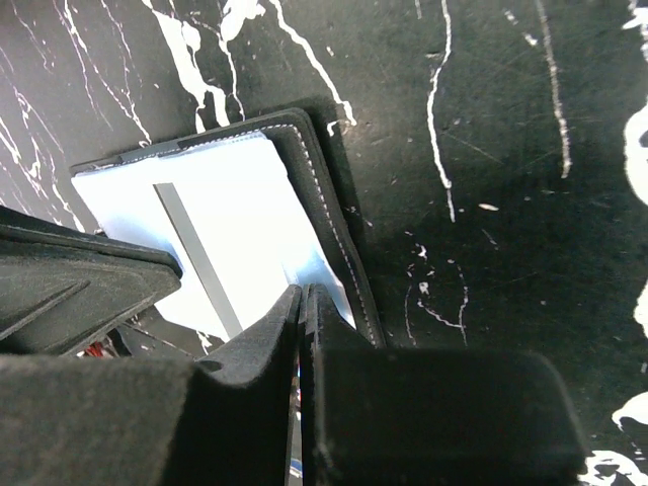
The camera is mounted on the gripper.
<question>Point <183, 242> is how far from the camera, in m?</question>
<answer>The depth is 0.176 m.</answer>
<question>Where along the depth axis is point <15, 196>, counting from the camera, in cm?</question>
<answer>Point <15, 196> sits about 31.0 cm away.</answer>
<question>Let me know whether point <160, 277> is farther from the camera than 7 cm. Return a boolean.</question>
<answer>true</answer>
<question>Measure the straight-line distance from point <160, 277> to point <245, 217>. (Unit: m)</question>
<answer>My estimate is 0.055 m.</answer>
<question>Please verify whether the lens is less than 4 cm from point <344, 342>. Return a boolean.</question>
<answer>false</answer>
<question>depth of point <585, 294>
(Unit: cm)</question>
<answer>Close to 10.1 cm.</answer>
